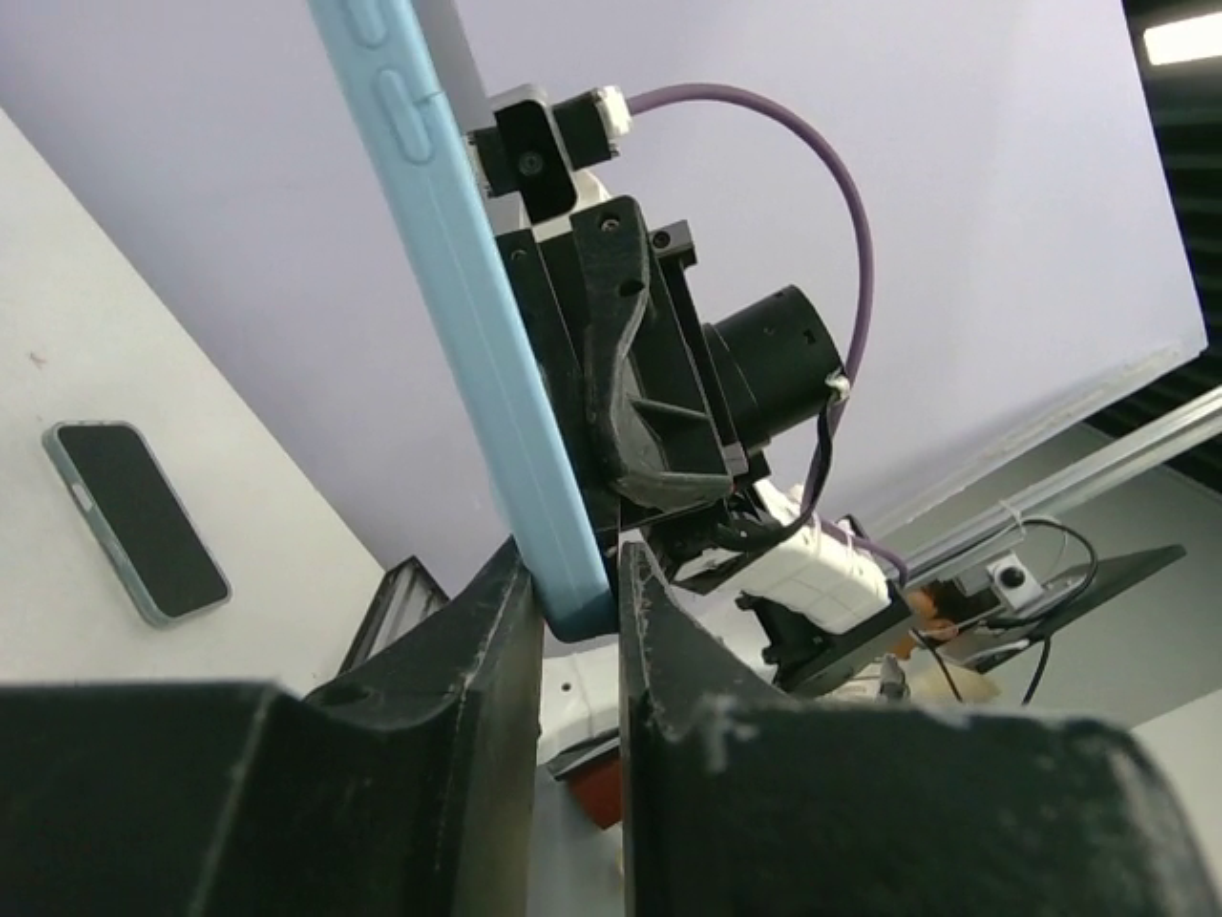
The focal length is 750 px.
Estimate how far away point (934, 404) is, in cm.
86.6
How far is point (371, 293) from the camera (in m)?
0.728
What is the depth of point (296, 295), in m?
0.719
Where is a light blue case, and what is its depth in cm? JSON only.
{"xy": [371, 37], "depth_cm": 9.0}
